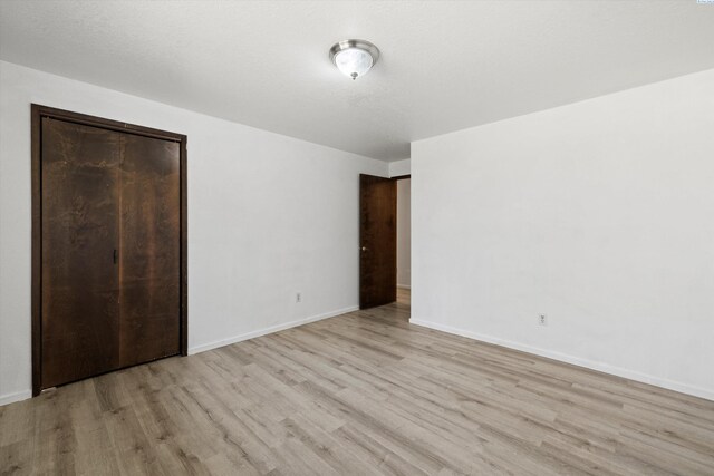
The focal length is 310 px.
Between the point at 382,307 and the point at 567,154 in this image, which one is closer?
the point at 567,154

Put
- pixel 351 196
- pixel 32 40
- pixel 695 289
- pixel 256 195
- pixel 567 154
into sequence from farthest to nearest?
pixel 351 196 > pixel 256 195 > pixel 567 154 > pixel 695 289 > pixel 32 40

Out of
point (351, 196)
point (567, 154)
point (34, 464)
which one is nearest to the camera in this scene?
point (34, 464)

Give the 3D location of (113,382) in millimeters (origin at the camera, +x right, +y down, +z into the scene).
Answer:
(-2043, 1215, 2576)

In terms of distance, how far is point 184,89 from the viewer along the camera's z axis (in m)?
2.69

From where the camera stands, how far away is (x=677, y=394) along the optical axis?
7.93 feet

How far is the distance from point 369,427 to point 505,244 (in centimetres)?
241

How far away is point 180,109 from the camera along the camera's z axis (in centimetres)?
311

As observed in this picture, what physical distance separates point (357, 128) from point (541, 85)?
1899 millimetres

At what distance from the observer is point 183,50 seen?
82.0 inches

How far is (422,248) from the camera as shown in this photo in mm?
4184

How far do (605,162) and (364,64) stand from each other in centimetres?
235

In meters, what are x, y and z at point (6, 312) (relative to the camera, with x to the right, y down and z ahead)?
(-2.56, 0.55, 2.24)

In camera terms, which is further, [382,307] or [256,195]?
[382,307]

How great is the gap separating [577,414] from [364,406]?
4.87ft

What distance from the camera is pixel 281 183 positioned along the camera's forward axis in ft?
13.0

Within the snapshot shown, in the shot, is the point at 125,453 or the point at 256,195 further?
the point at 256,195

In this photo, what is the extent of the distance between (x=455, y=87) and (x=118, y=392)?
146 inches

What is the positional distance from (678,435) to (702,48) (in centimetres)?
254

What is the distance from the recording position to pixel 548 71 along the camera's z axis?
2.38 meters

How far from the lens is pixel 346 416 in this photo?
213 centimetres

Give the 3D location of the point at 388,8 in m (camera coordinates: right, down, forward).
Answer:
(0.17, -1.26, 1.69)

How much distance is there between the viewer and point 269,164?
384 centimetres
